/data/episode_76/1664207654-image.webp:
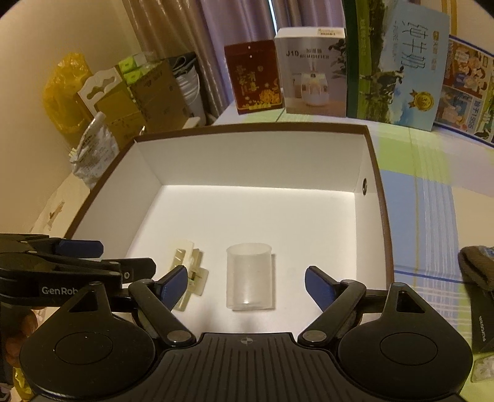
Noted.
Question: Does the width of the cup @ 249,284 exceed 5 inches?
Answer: no

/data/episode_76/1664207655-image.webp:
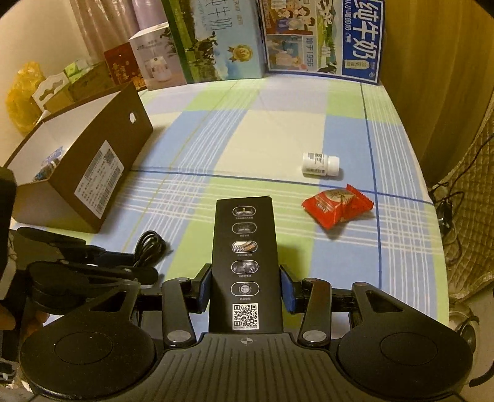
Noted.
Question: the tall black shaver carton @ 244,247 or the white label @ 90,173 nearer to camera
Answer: tall black shaver carton

